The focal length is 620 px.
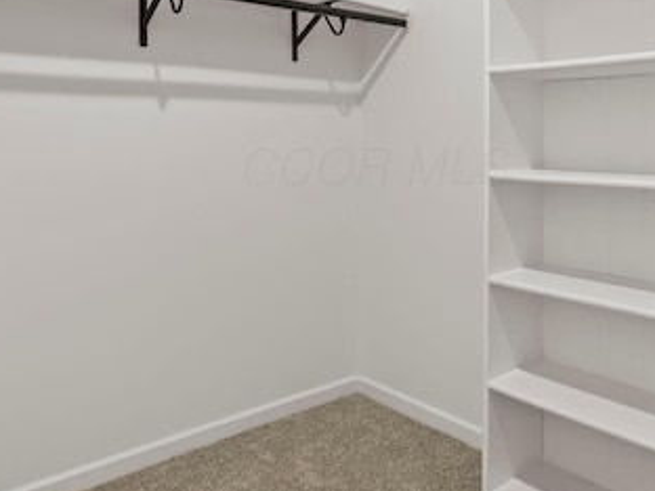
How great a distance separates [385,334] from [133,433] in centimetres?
109

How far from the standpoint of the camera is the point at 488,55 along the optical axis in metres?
1.88

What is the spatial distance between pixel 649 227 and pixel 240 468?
5.34 feet

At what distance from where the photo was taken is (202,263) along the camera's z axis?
2454 millimetres

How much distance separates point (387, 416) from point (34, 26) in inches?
79.2

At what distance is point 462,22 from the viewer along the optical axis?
2.32 m

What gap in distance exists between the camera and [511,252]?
2.05 m

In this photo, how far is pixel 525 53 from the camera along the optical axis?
6.50ft

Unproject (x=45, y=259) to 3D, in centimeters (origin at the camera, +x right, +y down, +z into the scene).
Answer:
(-90, 3, 210)

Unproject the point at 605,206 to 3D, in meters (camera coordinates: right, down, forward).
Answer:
(0.91, -0.13, 1.96)

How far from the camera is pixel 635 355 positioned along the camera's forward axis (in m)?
1.95

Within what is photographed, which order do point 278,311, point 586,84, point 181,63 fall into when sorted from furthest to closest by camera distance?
1. point 278,311
2. point 181,63
3. point 586,84

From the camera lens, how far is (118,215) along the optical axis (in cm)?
223

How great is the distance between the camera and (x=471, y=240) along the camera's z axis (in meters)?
2.42

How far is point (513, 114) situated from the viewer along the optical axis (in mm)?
1975

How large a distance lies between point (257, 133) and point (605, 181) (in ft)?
4.60

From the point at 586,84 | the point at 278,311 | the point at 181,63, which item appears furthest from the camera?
the point at 278,311

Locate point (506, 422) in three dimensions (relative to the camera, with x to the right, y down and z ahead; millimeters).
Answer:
(600, 576, 2102)

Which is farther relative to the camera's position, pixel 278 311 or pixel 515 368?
pixel 278 311

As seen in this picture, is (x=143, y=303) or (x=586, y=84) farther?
(x=143, y=303)

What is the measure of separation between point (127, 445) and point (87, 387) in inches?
11.0

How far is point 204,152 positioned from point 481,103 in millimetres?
1084

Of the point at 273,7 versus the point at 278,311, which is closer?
the point at 273,7
